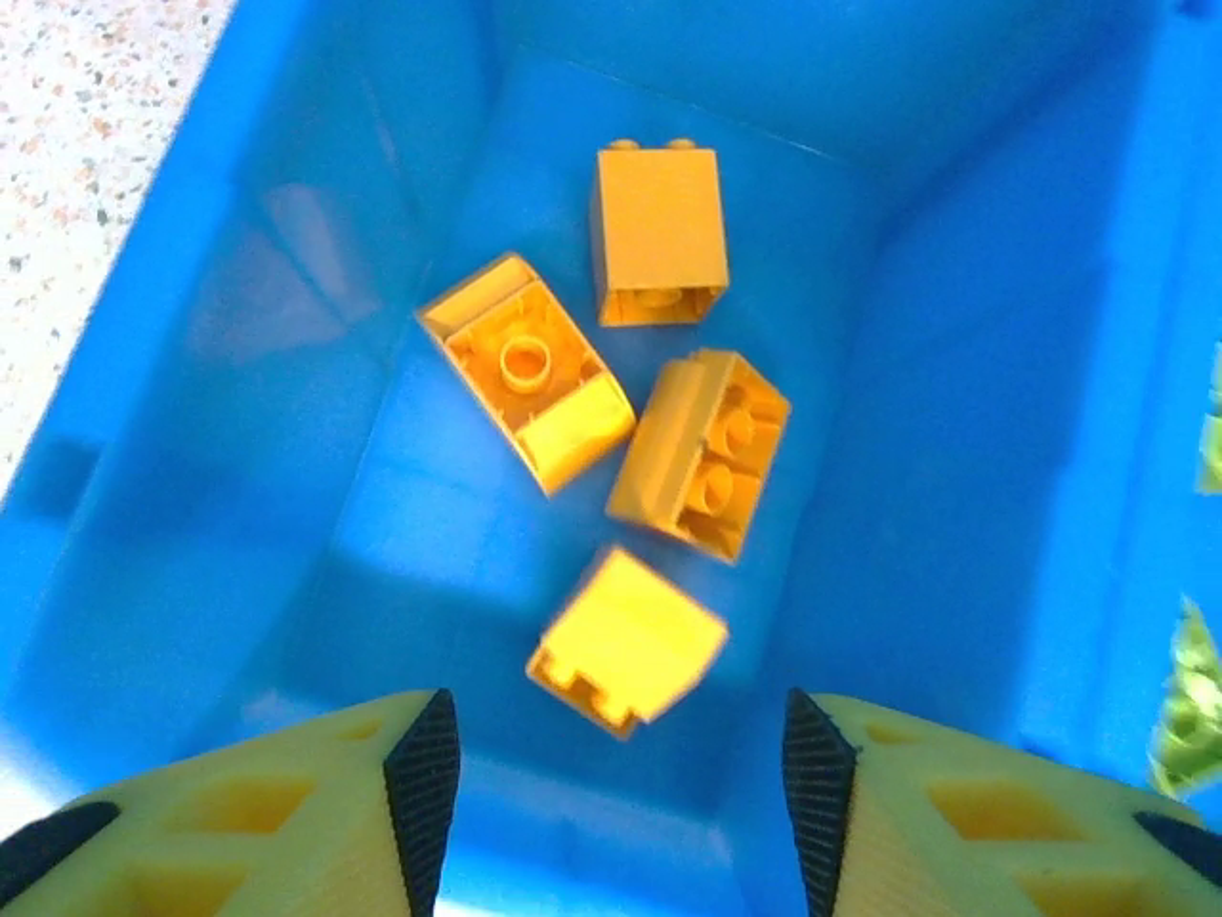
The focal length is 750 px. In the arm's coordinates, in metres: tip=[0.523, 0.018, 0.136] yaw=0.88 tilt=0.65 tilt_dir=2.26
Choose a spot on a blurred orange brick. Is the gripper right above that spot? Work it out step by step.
Blurred orange brick: pixel (627, 640)
Going straight down, the gripper lands at: (575, 662)
Error right in the picture ≈ 0.012 m
Error up in the picture ≈ 0.005 m
Picture right, in the arm's axes = (cos(yaw), sin(yaw)) = (cos(0.88), sin(0.88)) = (0.637, 0.771)
Picture up, in the arm's axes = (-sin(yaw), cos(yaw)) = (-0.771, 0.637)
Move = error right × picture right + error up × picture up = 0.012 × (0.637, 0.771) + 0.005 × (-0.771, 0.637) = (0.004, 0.012) m
Target = tip + move = (0.523, 0.018) + (0.004, 0.012) = (0.527, 0.030) m
Distance to move = √(0.004² + 0.012²) = 0.013 m
Lined up (within 0.02 m)? 0.013 < 0.02, so yes
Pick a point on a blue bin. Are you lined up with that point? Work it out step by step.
Blue bin: pixel (955, 383)
Going straight down, the gripper lands at: (575, 662)
Error right in the picture ≈ 0.077 m
Error up in the picture ≈ 0.059 m
Picture right, in the arm's axes = (cos(yaw), sin(yaw)) = (cos(0.88), sin(0.88)) = (0.637, 0.771)
Picture up, in the arm's axes = (-sin(yaw), cos(yaw)) = (-0.771, 0.637)
Move = error right × picture right + error up × picture up = 0.077 × (0.637, 0.771) + 0.059 × (-0.771, 0.637) = (0.004, 0.097) m
Target = tip + move = (0.523, 0.018) + (0.004, 0.097) = (0.527, 0.115) m
Distance to move = √(0.004² + 0.097²) = 0.097 m
Lined up (within 0.02 m)? 0.097 ≥ 0.02, so no
